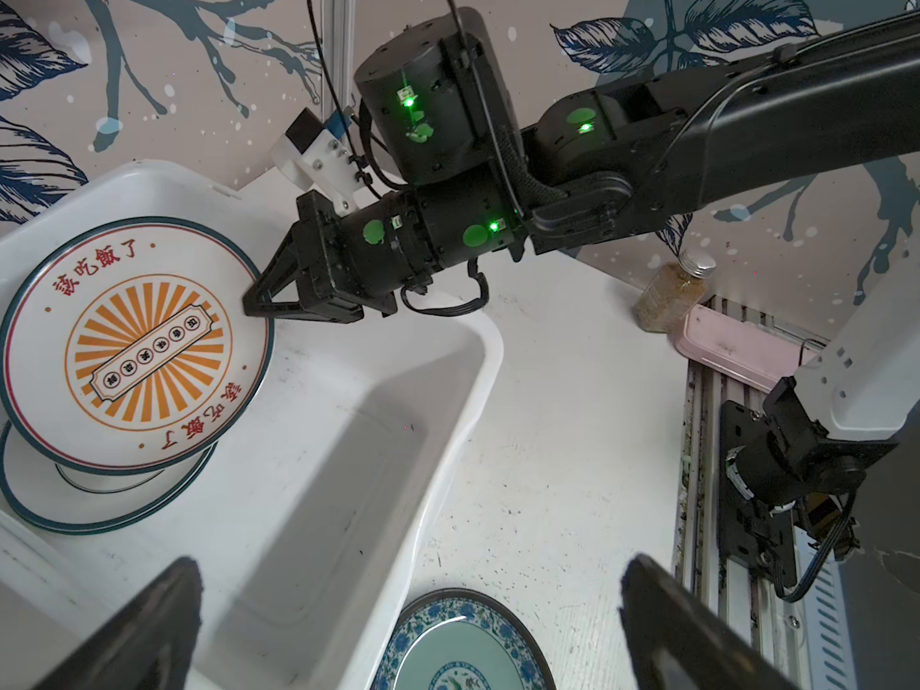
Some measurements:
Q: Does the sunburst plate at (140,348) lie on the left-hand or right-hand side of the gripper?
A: Left.
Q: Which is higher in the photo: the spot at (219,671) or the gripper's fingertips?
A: The gripper's fingertips.
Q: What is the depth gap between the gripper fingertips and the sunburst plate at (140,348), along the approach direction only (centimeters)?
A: 21.2 cm.
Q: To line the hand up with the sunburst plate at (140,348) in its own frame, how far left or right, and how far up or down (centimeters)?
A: 18.7 cm left and 6.6 cm down.
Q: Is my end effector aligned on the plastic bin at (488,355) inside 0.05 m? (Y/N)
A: N.
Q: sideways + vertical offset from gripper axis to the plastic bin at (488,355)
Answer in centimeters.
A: 7.0 cm right and 10.0 cm down.
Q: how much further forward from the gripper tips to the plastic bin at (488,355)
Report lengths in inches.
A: 10.1 in.
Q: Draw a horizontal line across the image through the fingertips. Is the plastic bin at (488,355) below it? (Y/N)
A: N.
